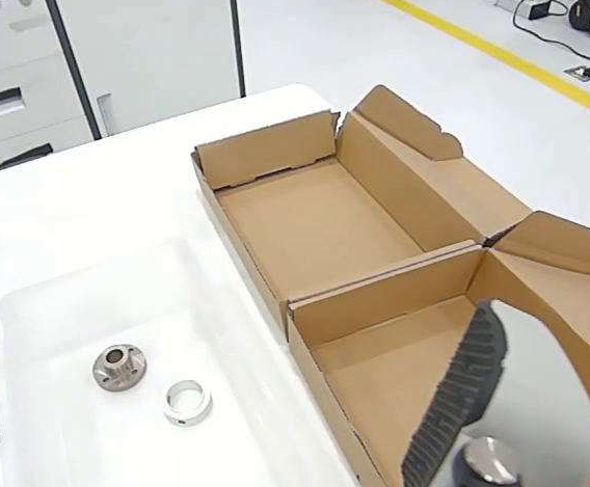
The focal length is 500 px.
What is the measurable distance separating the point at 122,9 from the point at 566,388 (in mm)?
1136

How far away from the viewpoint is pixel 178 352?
0.513 meters

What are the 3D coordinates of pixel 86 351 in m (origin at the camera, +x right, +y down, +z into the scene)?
(-0.231, 0.116, 0.516)

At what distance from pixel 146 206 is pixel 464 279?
0.428 metres

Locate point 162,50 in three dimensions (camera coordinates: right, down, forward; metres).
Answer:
(-0.293, -0.415, 1.112)

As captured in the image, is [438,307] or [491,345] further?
[438,307]

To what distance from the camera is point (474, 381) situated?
0.090 metres

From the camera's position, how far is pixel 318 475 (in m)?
0.412

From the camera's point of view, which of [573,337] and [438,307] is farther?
[438,307]

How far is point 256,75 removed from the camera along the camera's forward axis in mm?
2549

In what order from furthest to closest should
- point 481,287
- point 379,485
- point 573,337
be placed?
point 481,287 > point 573,337 > point 379,485

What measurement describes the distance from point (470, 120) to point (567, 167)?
0.428m

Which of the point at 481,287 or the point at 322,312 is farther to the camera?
the point at 481,287

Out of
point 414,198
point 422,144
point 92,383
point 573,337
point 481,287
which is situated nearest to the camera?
point 573,337

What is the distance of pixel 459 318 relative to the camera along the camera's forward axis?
54.3cm

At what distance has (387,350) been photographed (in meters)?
0.511

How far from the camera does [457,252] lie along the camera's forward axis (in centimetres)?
52.7

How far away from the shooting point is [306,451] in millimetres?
428

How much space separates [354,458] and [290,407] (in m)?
0.094

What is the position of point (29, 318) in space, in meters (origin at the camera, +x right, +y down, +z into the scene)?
(-0.291, 0.078, 0.510)

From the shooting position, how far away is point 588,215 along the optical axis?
1710mm

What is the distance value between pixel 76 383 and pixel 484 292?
0.435 m

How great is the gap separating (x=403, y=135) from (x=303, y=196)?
0.699 feet
